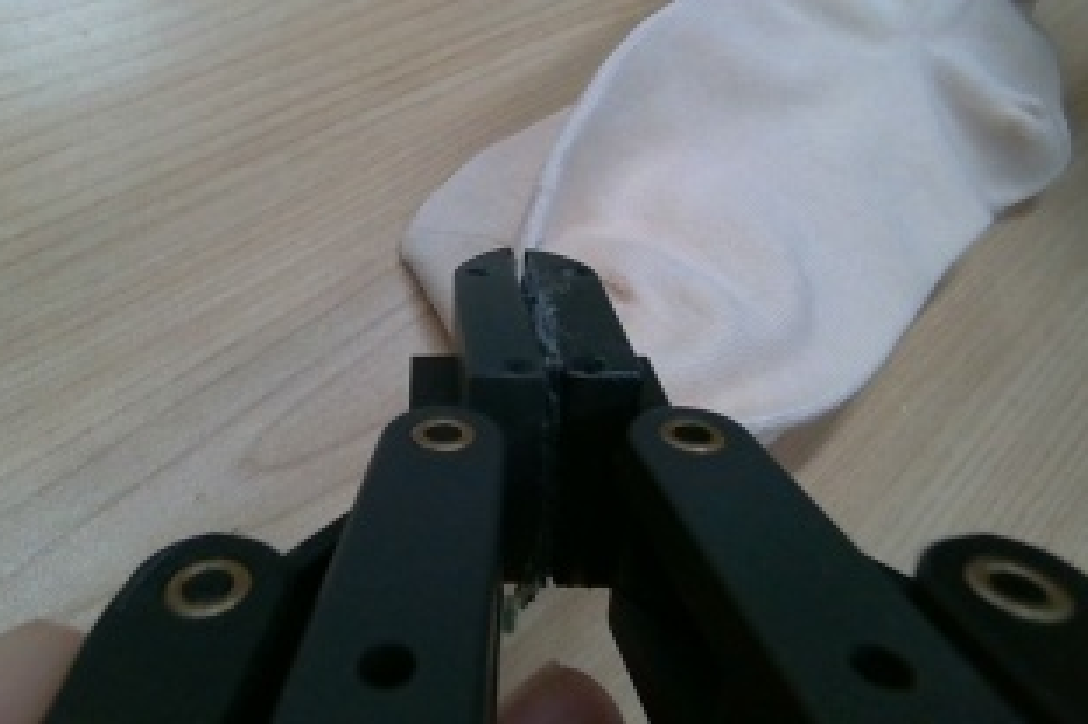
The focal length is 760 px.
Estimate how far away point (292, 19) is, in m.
0.18
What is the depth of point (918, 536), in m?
0.14
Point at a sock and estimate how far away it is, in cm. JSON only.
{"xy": [806, 134], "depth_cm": 18.6}
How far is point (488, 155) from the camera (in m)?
0.17
